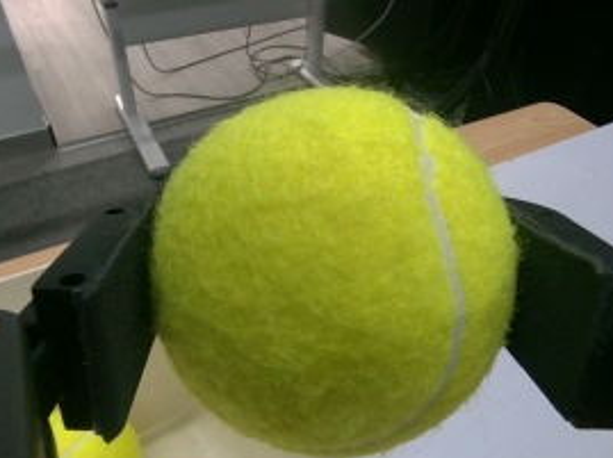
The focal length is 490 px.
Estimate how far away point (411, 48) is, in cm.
187.6
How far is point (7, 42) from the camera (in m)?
1.415
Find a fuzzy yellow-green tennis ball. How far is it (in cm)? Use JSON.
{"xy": [333, 267], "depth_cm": 7.6}
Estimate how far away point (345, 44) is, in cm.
231.1
